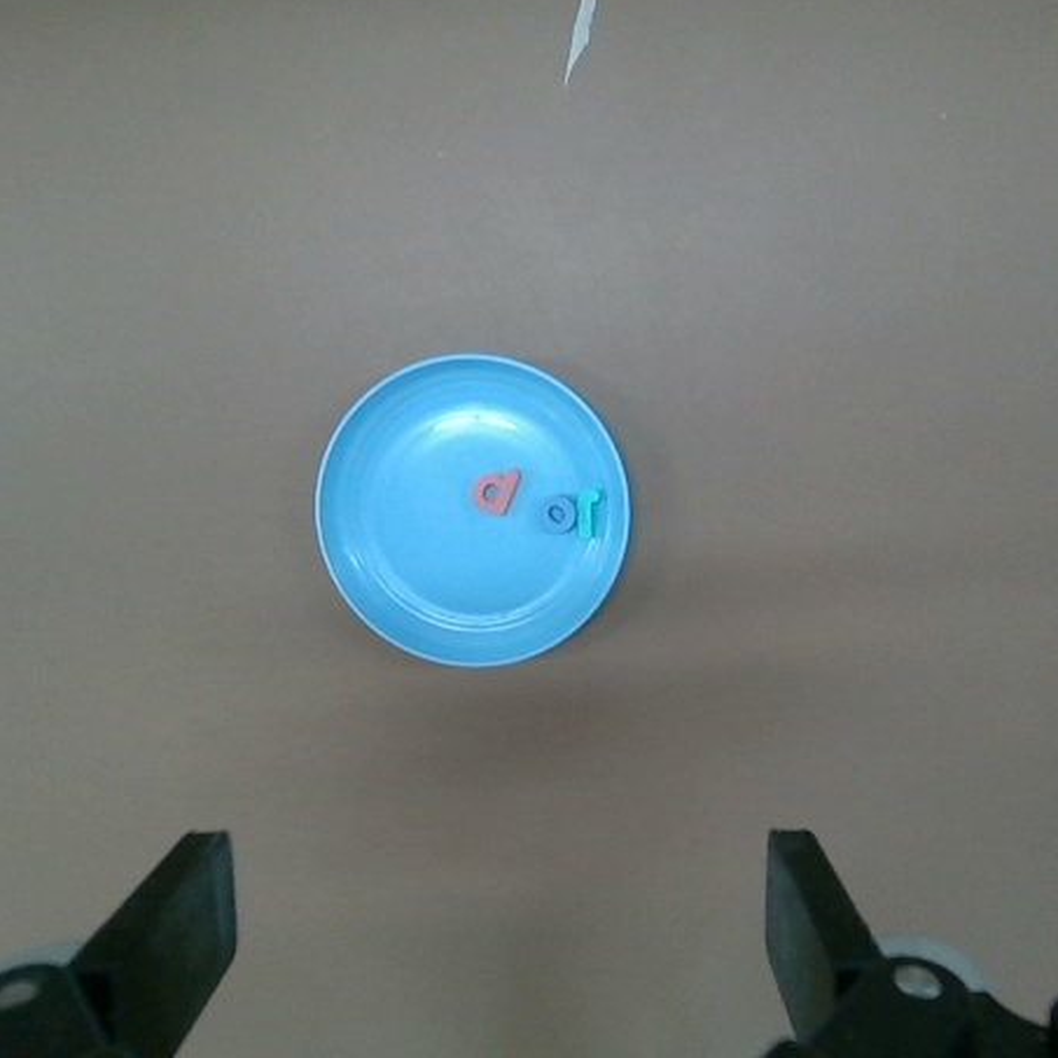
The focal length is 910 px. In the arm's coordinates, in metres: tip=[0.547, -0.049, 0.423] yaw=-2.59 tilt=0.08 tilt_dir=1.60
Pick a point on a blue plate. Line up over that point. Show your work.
Blue plate: at (472, 507)
Spot straight below the gripper: (571, 501)
Error right in the image: about -0.064 m
Error up in the image: about -0.004 m
Image right, in the arm's axes = (cos(yaw), sin(yaw)) = (cos(-2.59), sin(-2.59)) = (-0.852, -0.524)
Image up, in the arm's axes = (-sin(yaw), cos(yaw)) = (0.524, -0.852)
Move = error right * image right + error up * image up = -0.064 * (-0.852, -0.524) + (-0.004) * (0.524, -0.852) = (0.052, 0.037) m
New position = tip + move = (0.547, -0.049) + (0.052, 0.037) = (0.599, -0.012) m
Distance to move = sqrt(0.052^2 + 0.037^2) = 0.064 m
Lined up already (within 0.02 m)? 0.064 >= 0.02, so no
